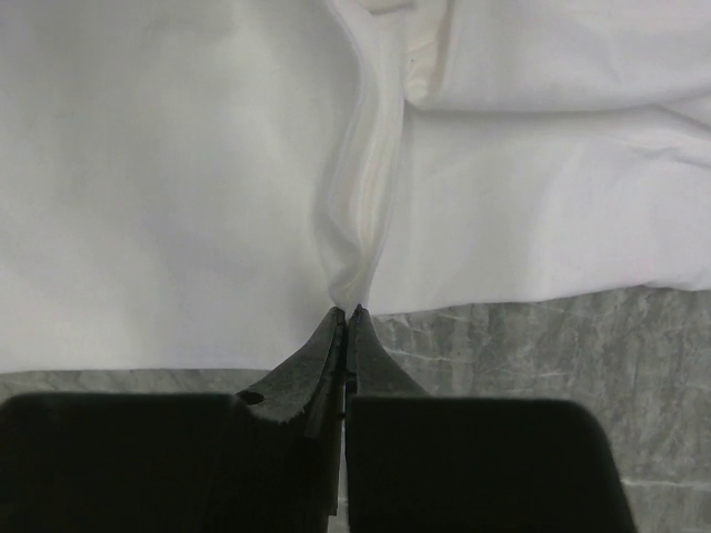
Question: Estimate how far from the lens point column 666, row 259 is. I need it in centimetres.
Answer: Around 21 cm.

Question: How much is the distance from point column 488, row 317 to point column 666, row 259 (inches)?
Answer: roughly 3 in

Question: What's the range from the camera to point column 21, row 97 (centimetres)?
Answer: About 15 cm.

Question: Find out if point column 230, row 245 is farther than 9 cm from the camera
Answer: yes

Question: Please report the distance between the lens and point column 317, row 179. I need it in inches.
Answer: The depth is 7 in.

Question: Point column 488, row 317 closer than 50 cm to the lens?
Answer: yes

